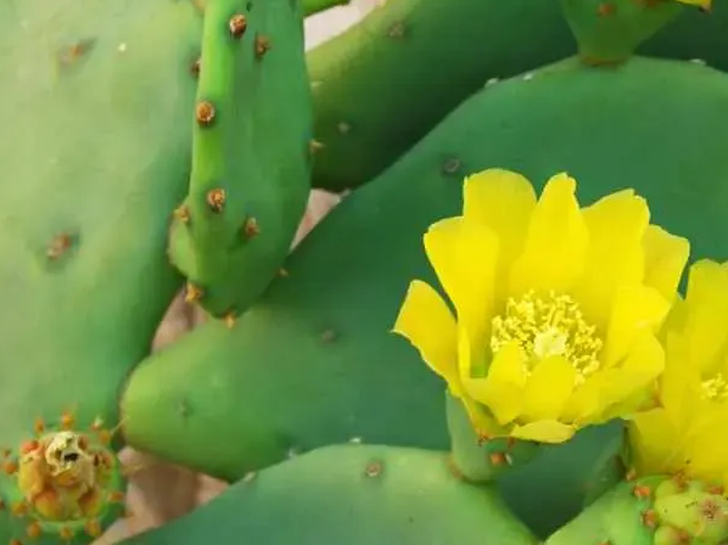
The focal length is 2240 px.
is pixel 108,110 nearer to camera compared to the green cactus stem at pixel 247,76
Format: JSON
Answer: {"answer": false}
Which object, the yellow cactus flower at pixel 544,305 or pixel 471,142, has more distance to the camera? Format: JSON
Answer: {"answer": "pixel 471,142"}
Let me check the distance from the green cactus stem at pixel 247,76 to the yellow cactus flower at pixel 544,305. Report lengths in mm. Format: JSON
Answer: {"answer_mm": 94}
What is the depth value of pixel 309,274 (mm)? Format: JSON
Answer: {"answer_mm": 638}
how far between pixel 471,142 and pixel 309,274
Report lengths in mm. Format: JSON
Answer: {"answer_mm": 60}
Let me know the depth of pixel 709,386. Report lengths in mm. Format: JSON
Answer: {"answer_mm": 580}
